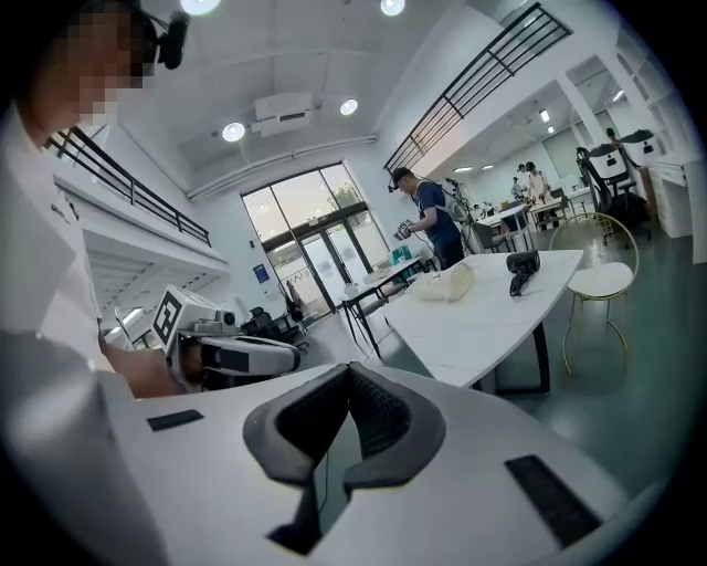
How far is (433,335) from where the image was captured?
0.488 metres

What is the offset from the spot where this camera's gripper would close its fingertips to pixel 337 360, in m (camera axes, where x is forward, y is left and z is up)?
(2.094, 0.161, -1.083)

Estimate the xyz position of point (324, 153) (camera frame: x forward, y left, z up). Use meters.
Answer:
(4.598, 0.812, 4.082)

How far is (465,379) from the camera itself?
0.914 feet

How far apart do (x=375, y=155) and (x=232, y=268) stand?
612.9 cm

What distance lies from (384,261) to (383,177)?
3088mm

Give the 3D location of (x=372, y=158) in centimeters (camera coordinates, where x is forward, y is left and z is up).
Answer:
(534.9, -86.1, 447.4)

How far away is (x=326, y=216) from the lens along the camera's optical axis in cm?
493.5

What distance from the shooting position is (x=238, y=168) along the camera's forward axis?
145.57 inches

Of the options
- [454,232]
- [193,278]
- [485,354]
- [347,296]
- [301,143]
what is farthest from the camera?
[301,143]

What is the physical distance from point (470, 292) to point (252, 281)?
4.529m

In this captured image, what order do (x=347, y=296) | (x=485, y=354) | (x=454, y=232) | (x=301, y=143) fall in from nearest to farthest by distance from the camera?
(x=485, y=354), (x=454, y=232), (x=347, y=296), (x=301, y=143)

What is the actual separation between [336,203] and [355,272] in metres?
2.286

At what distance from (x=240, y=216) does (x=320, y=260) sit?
2.644m

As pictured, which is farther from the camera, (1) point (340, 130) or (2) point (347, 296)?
(1) point (340, 130)

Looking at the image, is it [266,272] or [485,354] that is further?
[266,272]

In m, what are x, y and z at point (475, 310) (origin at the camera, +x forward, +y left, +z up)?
(0.472, -0.417, -0.100)

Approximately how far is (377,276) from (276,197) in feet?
13.953

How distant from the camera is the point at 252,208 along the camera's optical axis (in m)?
4.282

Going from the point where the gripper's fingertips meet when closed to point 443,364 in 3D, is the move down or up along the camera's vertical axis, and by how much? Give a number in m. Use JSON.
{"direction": "down", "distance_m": 0.157}

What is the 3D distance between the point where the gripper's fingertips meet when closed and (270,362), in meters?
0.089

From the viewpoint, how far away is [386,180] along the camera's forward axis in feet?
17.791

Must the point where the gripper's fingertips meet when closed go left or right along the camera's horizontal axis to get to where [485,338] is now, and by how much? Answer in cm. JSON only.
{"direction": "right", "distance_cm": 35.4}

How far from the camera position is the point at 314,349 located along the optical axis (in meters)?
2.933

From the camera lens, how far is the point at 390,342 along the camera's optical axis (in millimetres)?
2022

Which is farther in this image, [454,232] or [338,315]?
[338,315]

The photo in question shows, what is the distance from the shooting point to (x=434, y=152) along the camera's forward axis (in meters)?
3.608
